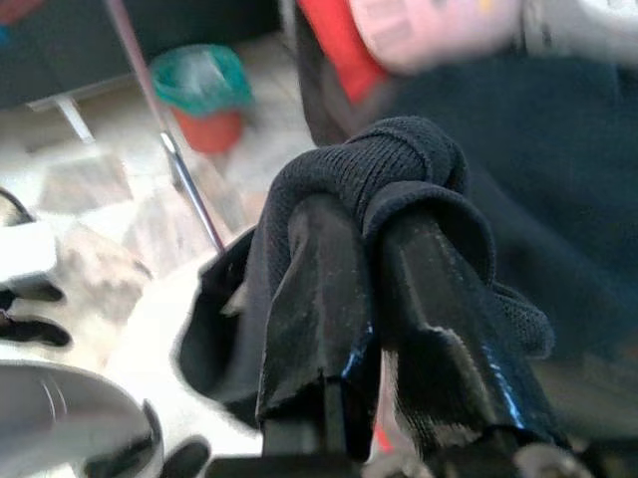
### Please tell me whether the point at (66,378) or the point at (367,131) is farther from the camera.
the point at (66,378)

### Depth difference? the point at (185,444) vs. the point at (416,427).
69.3 cm

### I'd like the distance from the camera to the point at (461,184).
9.7 cm

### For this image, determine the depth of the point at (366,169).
8.5 cm

